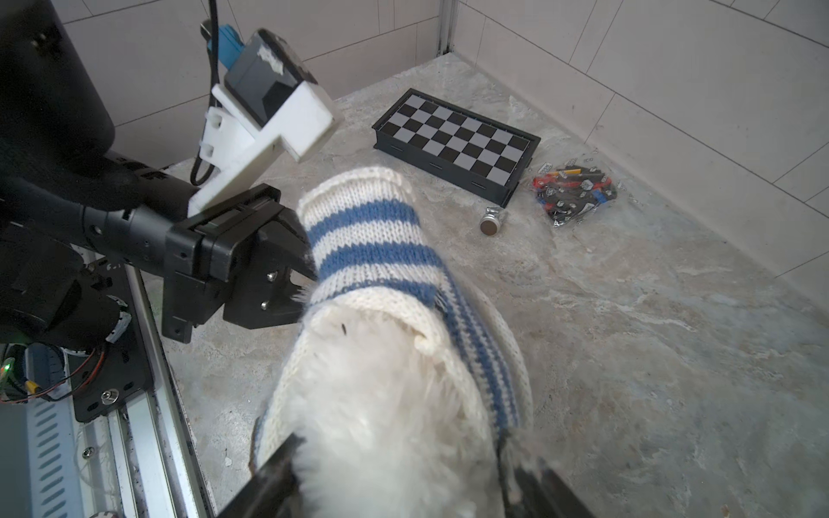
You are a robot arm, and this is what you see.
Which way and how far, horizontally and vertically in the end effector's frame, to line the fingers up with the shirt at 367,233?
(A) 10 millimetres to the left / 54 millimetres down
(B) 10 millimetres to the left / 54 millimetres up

B

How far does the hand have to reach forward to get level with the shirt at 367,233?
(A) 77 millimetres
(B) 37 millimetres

B

